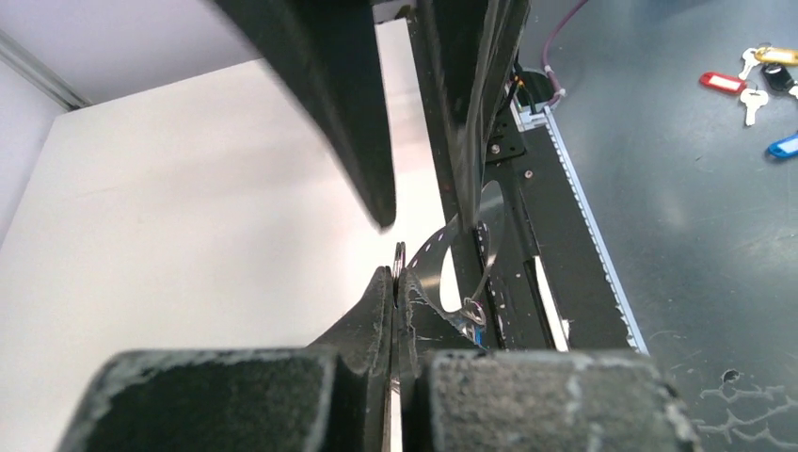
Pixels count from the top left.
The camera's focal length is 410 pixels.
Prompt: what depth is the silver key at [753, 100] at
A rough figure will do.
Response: 19 inches

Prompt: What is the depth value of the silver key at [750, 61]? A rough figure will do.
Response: 20 inches

